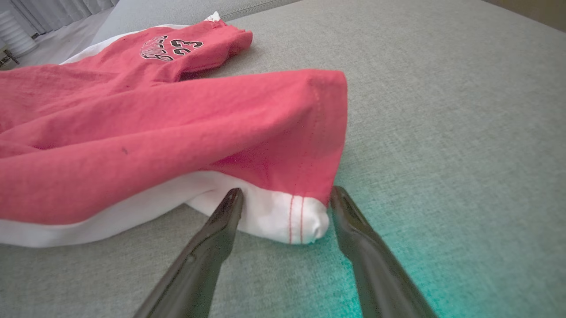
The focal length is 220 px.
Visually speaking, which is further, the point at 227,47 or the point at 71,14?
the point at 71,14

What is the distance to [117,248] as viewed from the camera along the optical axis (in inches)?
4.39

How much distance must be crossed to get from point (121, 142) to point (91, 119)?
5.3cm

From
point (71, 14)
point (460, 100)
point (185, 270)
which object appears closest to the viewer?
point (185, 270)

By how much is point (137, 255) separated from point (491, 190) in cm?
17.8

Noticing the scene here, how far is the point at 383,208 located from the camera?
4.13 inches

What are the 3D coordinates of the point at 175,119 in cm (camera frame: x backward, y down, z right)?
(-11.1, -2.9, -5.5)

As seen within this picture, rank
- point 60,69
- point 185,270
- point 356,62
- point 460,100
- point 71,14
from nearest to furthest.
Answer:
point 185,270 < point 460,100 < point 356,62 < point 60,69 < point 71,14

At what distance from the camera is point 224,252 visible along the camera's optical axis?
0.083 meters

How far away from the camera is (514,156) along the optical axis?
0.110 m

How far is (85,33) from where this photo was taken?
2.016m

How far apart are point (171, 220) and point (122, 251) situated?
28 millimetres

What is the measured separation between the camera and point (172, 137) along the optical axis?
0.088m

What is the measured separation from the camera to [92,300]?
0.100 metres

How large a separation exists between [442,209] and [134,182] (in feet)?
0.448

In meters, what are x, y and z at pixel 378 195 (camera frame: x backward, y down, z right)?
(-0.108, 0.010, 0.047)

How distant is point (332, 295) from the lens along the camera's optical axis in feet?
0.296

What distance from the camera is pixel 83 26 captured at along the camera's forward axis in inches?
87.66

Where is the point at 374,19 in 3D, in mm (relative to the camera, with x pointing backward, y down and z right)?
(-215, -158, 91)

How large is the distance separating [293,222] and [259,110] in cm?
5.2

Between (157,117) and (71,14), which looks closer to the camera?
(157,117)

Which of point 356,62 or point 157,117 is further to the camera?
point 356,62

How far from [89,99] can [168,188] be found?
4.67 inches
